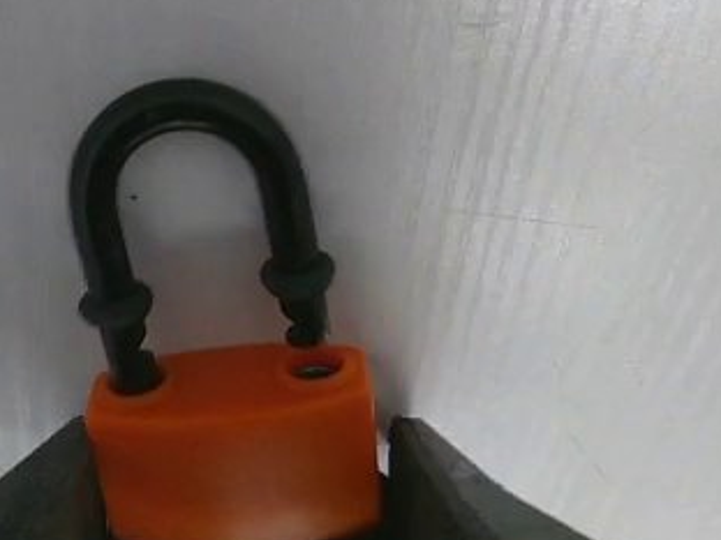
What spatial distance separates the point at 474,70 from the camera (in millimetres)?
120

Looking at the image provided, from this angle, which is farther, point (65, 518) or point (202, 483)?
point (202, 483)

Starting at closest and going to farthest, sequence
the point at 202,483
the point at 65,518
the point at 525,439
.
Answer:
the point at 65,518 < the point at 202,483 < the point at 525,439

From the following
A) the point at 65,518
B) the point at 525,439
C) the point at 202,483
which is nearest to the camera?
the point at 65,518

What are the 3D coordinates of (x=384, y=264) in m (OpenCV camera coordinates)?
(0.003, -0.001, 0.134)

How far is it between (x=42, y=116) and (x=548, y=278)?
0.08 metres

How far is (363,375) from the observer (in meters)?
0.13

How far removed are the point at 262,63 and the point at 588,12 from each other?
4.1 cm

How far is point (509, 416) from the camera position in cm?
15.2

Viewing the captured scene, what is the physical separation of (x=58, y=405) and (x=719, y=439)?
11.1cm

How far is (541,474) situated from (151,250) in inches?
3.12

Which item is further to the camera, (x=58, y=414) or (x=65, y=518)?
(x=58, y=414)

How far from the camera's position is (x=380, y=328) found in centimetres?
14.0

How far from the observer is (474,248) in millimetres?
134

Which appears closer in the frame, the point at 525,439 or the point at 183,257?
the point at 183,257

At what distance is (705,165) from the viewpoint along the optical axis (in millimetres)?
132

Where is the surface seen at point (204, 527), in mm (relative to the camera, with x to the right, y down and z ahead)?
(-23, 37, 128)

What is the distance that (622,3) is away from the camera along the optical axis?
11.8 cm

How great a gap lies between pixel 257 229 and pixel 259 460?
3.2cm

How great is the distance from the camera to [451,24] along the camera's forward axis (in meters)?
0.12

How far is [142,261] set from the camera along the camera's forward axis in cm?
12.9

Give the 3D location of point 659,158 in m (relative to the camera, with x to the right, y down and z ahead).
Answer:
(0.040, -0.015, 0.130)

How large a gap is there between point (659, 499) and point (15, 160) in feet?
0.41
